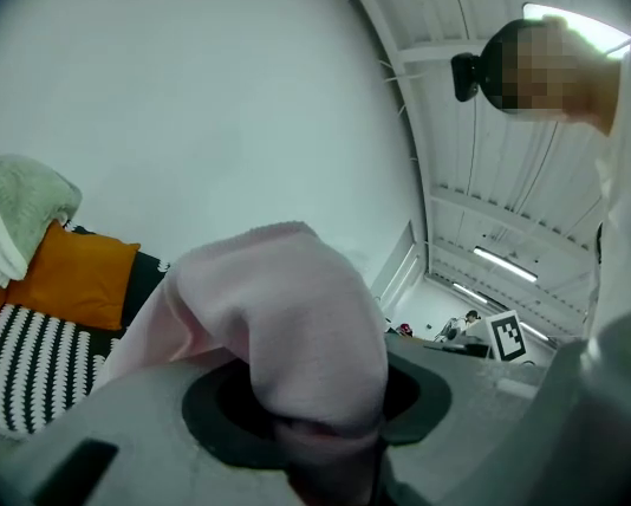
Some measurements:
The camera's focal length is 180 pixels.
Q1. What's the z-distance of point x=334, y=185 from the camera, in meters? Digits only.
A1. 1.335

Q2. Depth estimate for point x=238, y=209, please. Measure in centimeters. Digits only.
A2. 91.8

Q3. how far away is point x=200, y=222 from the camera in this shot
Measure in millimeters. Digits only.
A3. 804

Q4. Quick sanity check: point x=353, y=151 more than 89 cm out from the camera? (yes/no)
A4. Yes.

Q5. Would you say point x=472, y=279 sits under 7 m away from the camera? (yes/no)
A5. Yes.

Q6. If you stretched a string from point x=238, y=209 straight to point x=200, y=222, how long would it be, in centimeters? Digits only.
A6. 21.2

